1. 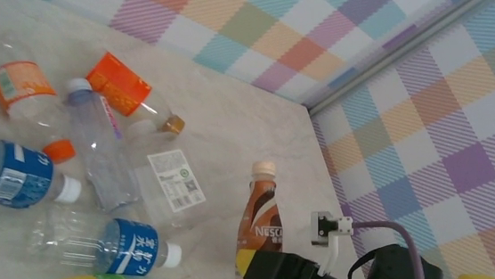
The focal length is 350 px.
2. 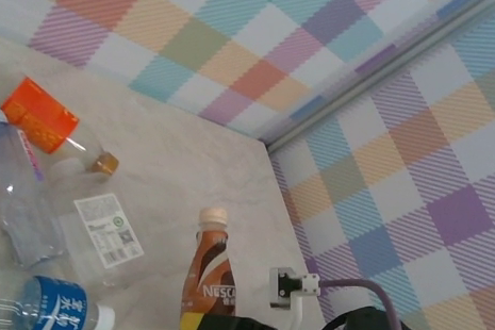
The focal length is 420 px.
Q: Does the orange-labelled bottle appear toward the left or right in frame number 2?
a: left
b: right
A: a: left
